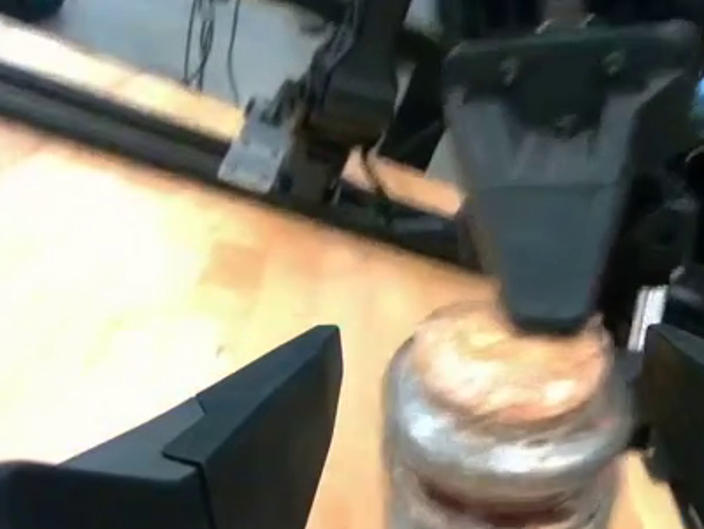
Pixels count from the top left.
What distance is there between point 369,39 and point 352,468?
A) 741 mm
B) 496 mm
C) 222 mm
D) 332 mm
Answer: D
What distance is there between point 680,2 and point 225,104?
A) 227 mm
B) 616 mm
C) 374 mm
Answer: B
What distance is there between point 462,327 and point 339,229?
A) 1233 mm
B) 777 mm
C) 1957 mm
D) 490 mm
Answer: D
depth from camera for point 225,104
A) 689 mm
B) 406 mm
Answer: A
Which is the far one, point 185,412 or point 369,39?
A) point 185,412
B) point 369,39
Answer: B
